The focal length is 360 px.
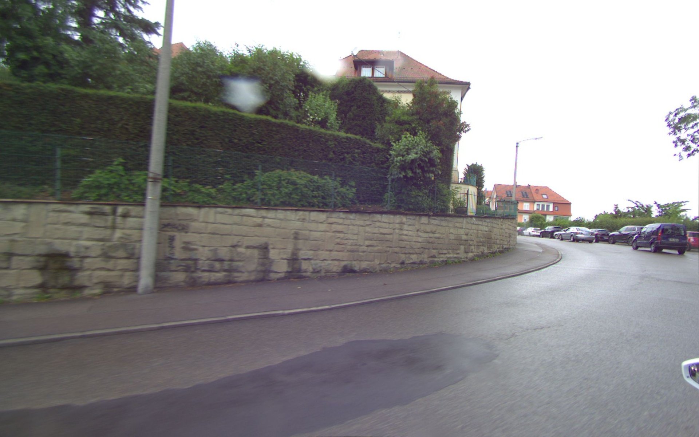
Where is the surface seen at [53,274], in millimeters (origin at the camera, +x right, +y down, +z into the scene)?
(-5793, 995, 6955)

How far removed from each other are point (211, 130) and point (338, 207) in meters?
3.81

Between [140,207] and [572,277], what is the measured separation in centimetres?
1189

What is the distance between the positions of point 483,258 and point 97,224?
43.2 ft

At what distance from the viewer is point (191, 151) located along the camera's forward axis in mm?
8649

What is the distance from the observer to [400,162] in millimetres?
11575

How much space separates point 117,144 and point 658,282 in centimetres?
1442

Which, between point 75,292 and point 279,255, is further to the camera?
point 279,255

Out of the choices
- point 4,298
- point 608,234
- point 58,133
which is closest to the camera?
point 4,298

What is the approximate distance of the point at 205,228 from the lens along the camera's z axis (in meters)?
8.26

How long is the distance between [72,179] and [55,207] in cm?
94

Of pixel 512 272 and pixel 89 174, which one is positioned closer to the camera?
pixel 89 174

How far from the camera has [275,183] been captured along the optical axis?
31.4 ft

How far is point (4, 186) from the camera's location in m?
7.09

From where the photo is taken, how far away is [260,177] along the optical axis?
9256 mm

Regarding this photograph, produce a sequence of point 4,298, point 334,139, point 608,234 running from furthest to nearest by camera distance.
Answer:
point 608,234
point 334,139
point 4,298

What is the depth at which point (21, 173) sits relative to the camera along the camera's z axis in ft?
23.7

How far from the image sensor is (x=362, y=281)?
9364 millimetres

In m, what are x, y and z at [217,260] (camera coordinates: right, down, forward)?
(-3.15, 0.88, 8.40)

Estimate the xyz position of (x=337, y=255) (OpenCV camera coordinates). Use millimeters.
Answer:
(-412, 938, 10210)

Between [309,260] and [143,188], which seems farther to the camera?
[309,260]

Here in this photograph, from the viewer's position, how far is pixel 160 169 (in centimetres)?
831

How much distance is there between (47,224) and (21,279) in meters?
1.05
